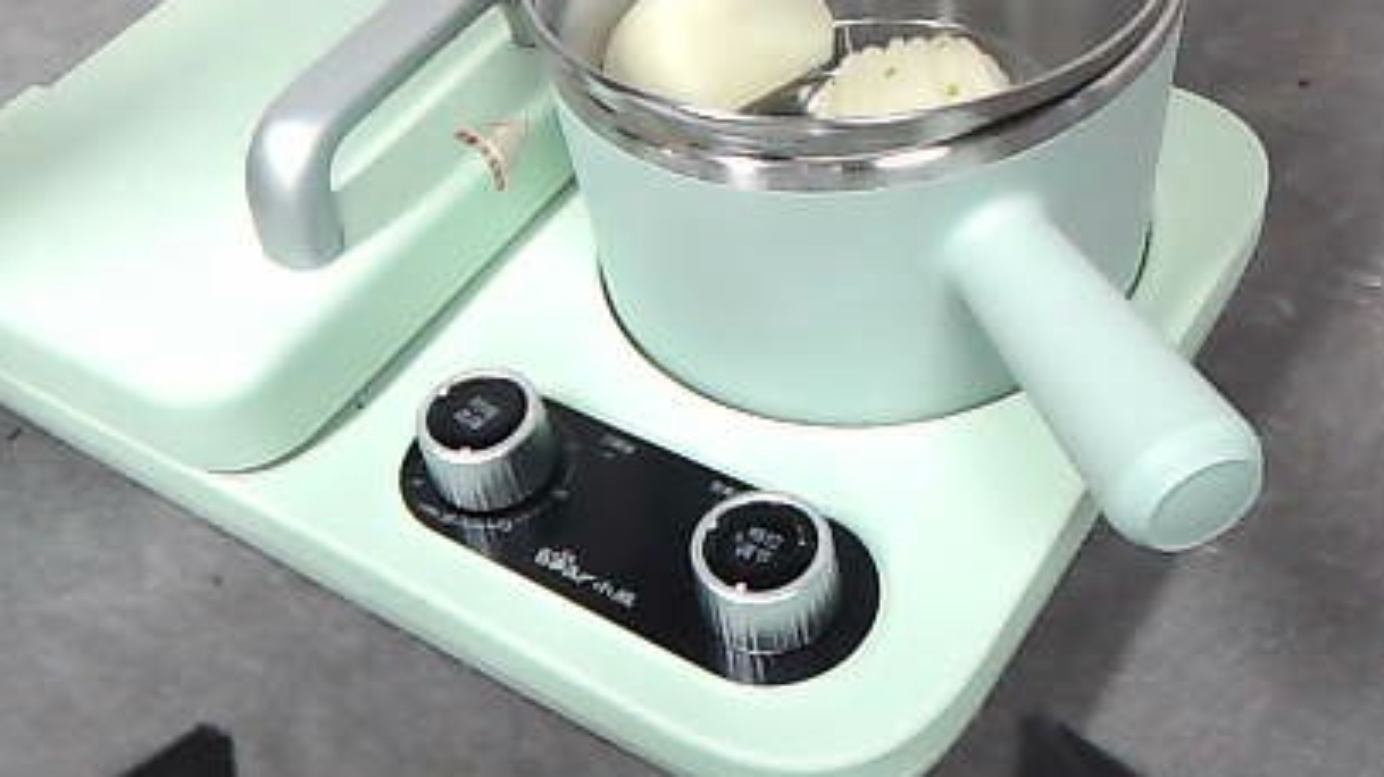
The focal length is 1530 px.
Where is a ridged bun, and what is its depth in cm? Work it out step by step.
Position in the image: (911, 76)
Endpoints: (810, 97), (989, 58)
Apparent size = sqrt((989 - 810)**2 + (97 - 58)**2) = 183 px
True size ~ 4.6 cm
Depth = focal length * true size / apparent size = 1530 * 4.6 / 183 = 38.5 cm
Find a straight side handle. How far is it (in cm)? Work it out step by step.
Position in the image: (1106, 383)
Endpoints: (953, 233), (1231, 528)
Apparent size = sqrt((1231 - 953)**2 + (528 - 233)**2) = 405 px
True size ~ 8.8 cm
Depth = focal length * true size / apparent size = 1530 * 8.8 / 405 = 33.2 cm
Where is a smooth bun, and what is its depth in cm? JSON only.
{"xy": [720, 28], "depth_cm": 40.1}
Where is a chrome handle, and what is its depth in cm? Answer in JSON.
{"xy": [298, 148], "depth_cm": 40.2}
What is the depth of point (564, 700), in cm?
36.7
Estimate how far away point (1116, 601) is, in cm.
40.9
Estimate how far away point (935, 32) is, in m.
0.401
